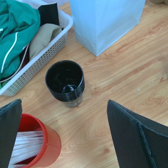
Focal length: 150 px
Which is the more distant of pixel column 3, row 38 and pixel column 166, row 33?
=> pixel column 166, row 33
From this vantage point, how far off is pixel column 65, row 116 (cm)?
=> approximately 44.7cm
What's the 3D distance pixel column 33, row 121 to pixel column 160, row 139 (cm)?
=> approximately 30.4cm
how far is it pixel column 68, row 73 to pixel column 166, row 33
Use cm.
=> approximately 38.4cm
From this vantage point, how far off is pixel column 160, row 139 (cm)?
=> approximately 7.1cm
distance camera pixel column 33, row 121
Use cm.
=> approximately 33.0cm
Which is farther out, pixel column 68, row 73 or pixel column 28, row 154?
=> pixel column 68, row 73
